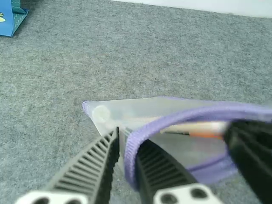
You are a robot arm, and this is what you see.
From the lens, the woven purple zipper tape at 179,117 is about 11.5 cm away.
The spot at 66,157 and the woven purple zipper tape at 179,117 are 20.9 cm apart.
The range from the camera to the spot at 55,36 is 37.5 cm.
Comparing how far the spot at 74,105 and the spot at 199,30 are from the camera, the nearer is the spot at 74,105.
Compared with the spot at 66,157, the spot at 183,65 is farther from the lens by 10.4 cm.
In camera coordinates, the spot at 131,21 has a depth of 41.9 cm.
